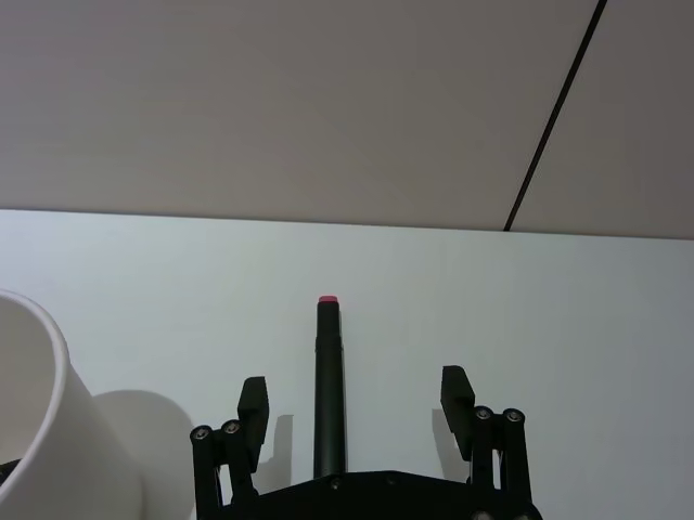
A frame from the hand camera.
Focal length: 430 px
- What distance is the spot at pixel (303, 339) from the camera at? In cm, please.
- 26.0 centimetres.
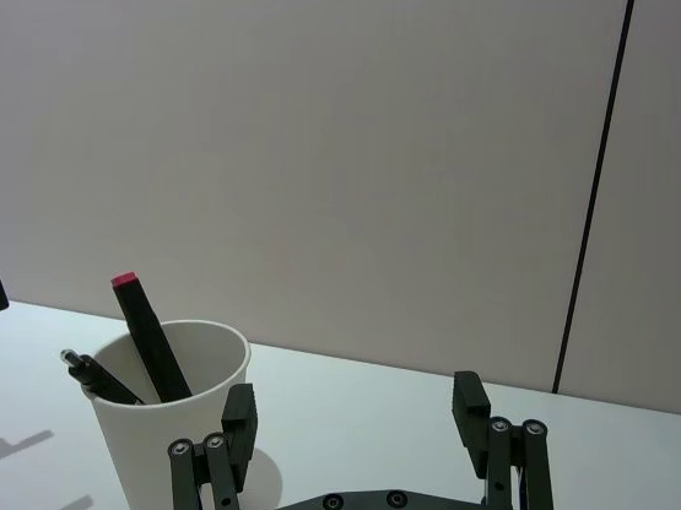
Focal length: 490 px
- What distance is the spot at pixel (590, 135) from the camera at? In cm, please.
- 34.2 centimetres.
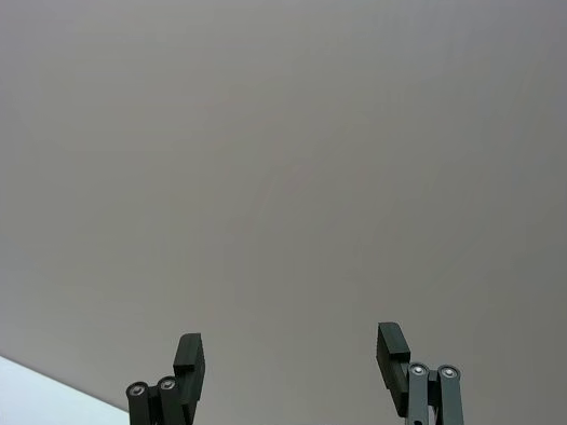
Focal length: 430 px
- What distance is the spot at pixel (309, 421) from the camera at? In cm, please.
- 34.7 centimetres.
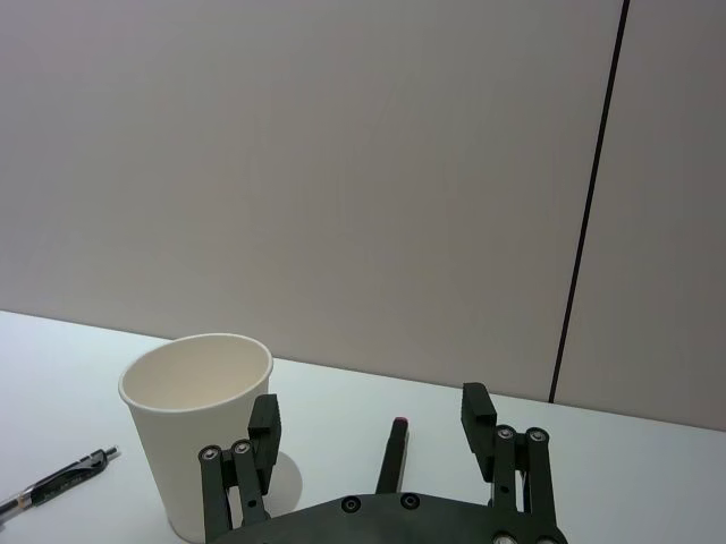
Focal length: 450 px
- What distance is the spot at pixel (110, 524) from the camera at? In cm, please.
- 30.7 centimetres.
